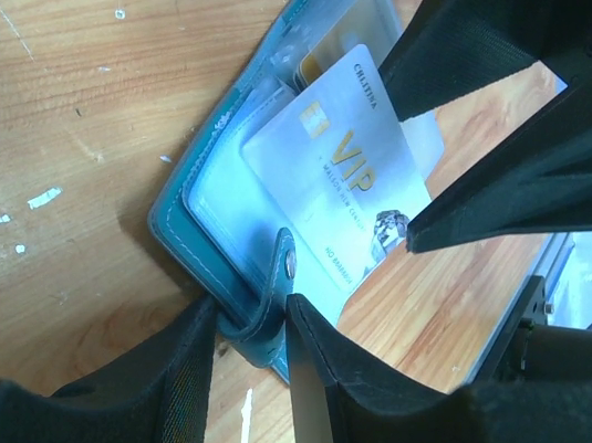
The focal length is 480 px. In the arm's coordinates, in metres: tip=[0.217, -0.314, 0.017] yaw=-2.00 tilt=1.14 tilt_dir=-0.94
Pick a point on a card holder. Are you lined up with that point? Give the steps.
Card holder: at (221, 228)
Where the gripper would land if lowered straight down: (246, 300)
Offset right in the image ≈ -0.011 m
Offset up in the image ≈ 0.021 m
Image right, in the arm's axes = (cos(yaw), sin(yaw)) = (cos(-2.00), sin(-2.00)) = (-0.416, -0.909)
Image up, in the arm's axes = (-sin(yaw), cos(yaw)) = (0.909, -0.416)
Move = offset right · image right + offset up · image up = -0.011 · (-0.416, -0.909) + 0.021 · (0.909, -0.416) = (0.024, 0.001) m
Goal = tip + move = (0.217, -0.314) + (0.024, 0.001) = (0.241, -0.313) m
Distance to move = √(0.024² + 0.001²) = 0.024 m
Lined up (within 0.02 m)? 0.024 ≥ 0.02, so no
